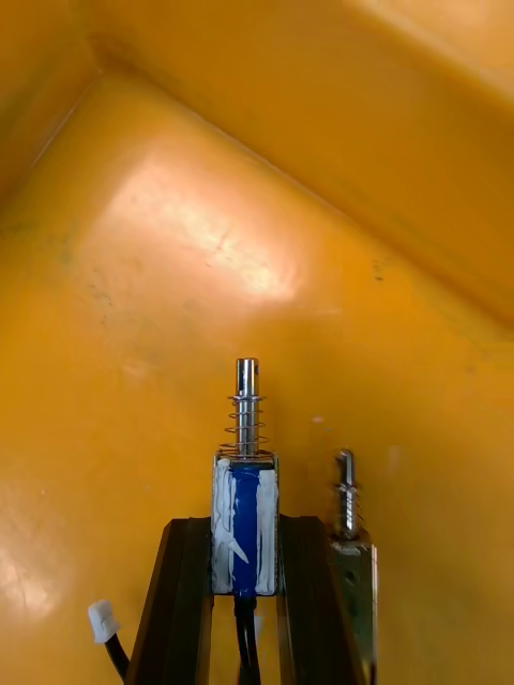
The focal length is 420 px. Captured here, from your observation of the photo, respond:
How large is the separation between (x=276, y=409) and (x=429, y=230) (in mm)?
64

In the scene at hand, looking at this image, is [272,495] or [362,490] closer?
[272,495]

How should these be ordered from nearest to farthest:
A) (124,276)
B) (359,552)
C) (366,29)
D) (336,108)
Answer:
(366,29) < (336,108) < (359,552) < (124,276)

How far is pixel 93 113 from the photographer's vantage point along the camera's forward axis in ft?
0.437

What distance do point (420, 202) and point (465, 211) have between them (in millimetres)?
11

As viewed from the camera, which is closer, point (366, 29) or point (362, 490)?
point (366, 29)

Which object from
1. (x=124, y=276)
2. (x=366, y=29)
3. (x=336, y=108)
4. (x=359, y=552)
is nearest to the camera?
(x=366, y=29)

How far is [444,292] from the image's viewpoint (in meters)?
0.123

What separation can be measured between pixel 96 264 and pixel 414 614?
140mm

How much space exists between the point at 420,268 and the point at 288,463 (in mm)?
69

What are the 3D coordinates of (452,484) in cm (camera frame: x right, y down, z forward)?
(5.9, 4.4, 12.0)

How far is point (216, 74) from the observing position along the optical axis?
0.105 meters

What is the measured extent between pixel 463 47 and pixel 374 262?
0.220ft

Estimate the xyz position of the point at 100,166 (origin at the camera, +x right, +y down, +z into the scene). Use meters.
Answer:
(-0.046, -0.052, 0.132)

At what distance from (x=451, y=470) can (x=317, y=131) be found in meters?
0.100

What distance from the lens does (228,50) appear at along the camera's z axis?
9.4cm

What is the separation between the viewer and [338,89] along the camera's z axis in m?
0.083

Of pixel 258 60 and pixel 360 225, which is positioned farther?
pixel 360 225

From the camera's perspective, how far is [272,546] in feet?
0.305

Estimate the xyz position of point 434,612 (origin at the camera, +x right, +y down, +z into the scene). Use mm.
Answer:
(53, 80, 119)

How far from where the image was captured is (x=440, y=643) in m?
0.118

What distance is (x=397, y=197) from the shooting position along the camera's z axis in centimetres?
10.2

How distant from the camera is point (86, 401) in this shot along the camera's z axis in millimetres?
128
